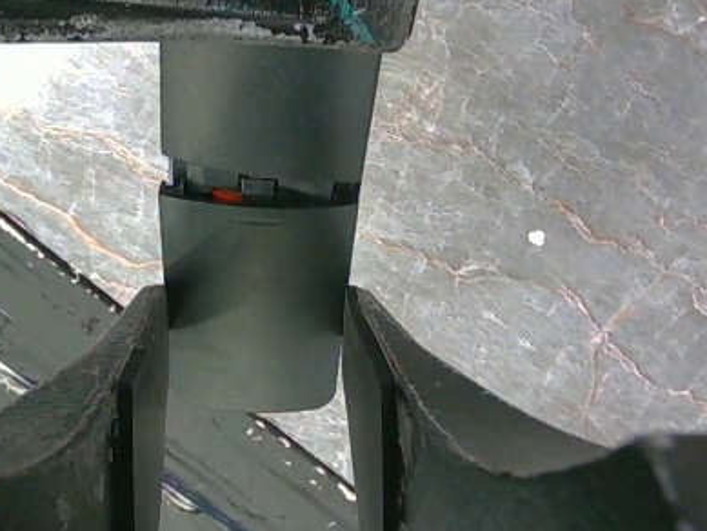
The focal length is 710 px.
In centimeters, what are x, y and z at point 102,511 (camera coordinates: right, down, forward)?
(-2.7, 2.6, 7.5)

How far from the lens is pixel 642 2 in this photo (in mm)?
269

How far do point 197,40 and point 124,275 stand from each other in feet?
0.722

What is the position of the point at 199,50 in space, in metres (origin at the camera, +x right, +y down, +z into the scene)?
(-0.025, -0.036, 0.113)

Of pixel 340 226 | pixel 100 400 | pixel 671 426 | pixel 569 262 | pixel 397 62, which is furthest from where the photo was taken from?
pixel 671 426

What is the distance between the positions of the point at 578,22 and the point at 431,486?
0.242 m

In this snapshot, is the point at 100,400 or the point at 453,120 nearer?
the point at 100,400

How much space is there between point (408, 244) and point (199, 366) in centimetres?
17.2

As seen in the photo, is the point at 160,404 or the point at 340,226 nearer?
the point at 160,404

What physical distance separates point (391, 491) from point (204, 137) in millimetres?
66

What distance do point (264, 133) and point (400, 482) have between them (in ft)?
0.204

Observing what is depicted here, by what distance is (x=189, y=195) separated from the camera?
0.435 feet

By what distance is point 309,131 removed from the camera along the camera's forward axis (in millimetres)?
121

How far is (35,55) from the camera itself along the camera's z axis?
0.271 metres

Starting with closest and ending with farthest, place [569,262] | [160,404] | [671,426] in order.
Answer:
[160,404] → [569,262] → [671,426]

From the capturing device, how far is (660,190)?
0.300m

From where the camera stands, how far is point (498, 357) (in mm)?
333

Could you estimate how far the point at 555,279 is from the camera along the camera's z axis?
31.7 cm

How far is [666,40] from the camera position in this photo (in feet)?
0.903

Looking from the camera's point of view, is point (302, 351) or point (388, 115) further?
point (388, 115)

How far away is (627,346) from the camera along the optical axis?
332 millimetres

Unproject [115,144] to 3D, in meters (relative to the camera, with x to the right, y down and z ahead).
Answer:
(-0.100, -0.051, 0.288)

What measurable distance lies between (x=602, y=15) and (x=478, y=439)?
0.775 feet
